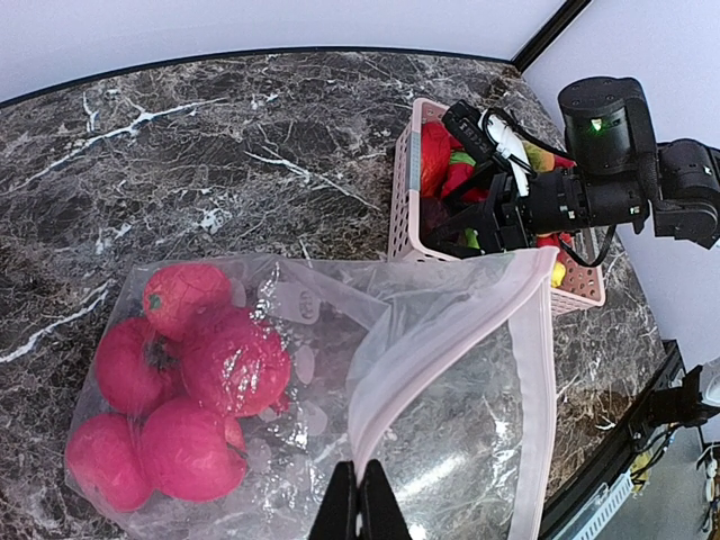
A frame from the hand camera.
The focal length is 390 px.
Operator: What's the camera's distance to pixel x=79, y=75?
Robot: 38.0 centimetres from the camera.
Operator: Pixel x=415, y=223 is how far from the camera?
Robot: About 35.3 centimetres.
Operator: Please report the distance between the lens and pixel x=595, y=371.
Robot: 48.9 centimetres, roughly.
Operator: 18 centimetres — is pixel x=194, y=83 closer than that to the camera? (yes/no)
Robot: No.
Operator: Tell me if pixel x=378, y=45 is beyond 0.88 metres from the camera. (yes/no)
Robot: No.
